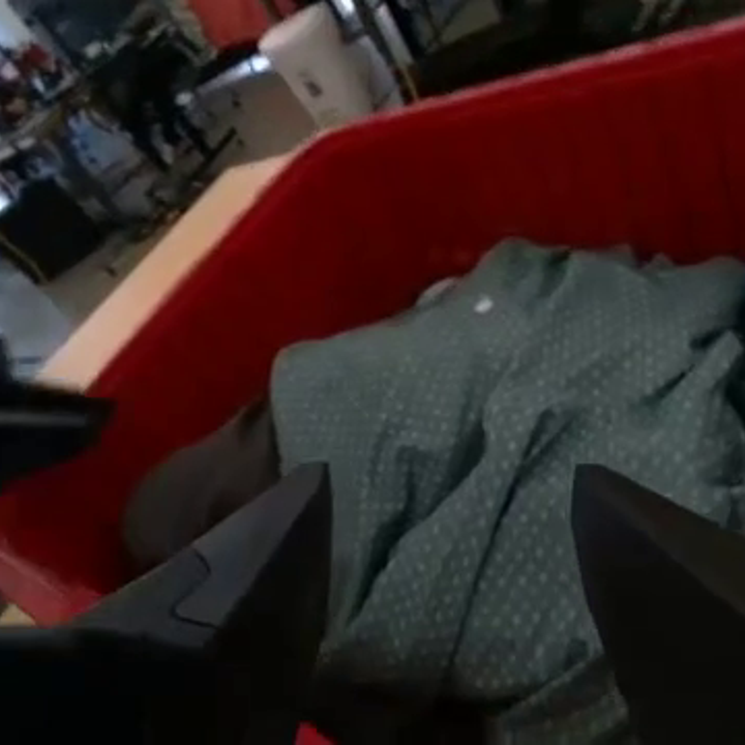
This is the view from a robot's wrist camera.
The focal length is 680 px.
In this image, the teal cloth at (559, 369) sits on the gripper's right.
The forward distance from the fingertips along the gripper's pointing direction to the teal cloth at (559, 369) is 24 cm.
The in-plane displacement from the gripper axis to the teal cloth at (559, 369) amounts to 8 cm to the right and 7 cm down.
